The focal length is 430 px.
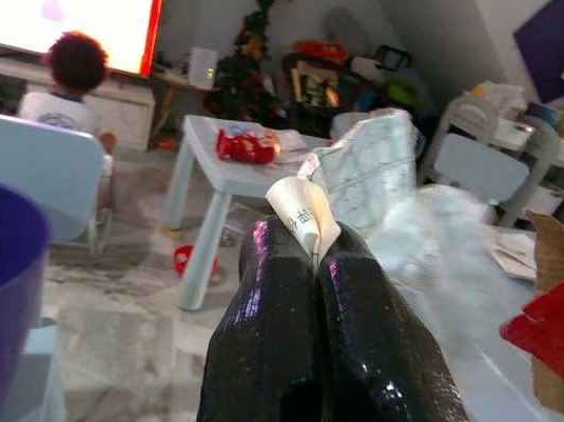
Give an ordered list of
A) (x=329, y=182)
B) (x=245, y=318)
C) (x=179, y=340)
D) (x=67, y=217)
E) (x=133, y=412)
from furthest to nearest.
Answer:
(x=179, y=340), (x=133, y=412), (x=67, y=217), (x=329, y=182), (x=245, y=318)

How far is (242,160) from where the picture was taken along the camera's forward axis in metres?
1.21

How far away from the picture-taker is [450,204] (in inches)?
5.49

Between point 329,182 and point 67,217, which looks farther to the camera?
point 67,217

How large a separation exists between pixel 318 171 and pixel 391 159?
0.082ft

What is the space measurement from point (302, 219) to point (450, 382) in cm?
4.0

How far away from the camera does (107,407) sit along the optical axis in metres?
0.94

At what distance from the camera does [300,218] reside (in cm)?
8.8

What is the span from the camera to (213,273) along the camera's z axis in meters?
1.47

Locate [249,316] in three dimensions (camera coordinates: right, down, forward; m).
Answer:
(-0.005, 0.015, 0.062)

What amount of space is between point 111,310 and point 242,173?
53.0cm

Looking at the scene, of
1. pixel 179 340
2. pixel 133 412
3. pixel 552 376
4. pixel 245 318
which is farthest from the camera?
pixel 179 340

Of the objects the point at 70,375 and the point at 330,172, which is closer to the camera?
the point at 330,172

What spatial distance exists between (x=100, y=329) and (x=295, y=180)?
3.815 ft

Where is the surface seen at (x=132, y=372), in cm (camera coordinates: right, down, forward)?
(-36.3, 39.1, 103.9)

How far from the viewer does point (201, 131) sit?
4.434 feet

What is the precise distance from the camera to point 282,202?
0.10 meters

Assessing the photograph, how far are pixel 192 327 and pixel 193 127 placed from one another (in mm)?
611

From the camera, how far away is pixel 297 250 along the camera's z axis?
0.254 feet

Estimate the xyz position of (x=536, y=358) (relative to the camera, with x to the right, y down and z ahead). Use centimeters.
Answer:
(12.6, 7.3, 21.5)

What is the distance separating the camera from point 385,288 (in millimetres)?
69

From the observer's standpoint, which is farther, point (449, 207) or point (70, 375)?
point (70, 375)

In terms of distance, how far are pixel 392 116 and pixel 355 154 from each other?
1.7 cm
